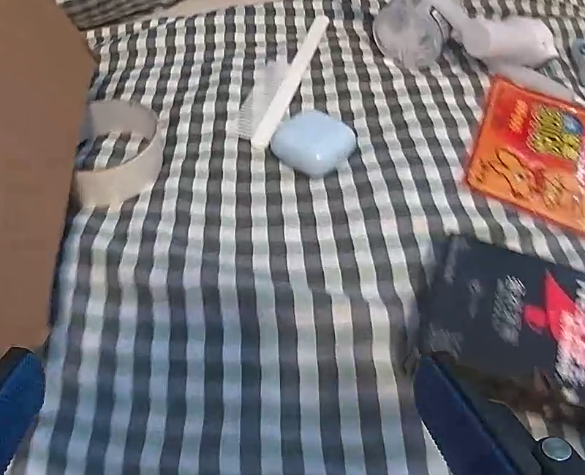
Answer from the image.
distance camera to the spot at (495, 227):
252 mm.
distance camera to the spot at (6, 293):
163 mm.
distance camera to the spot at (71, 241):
241 mm.
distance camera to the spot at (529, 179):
270 mm.
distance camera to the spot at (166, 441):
184 mm.
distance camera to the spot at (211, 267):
242 mm.
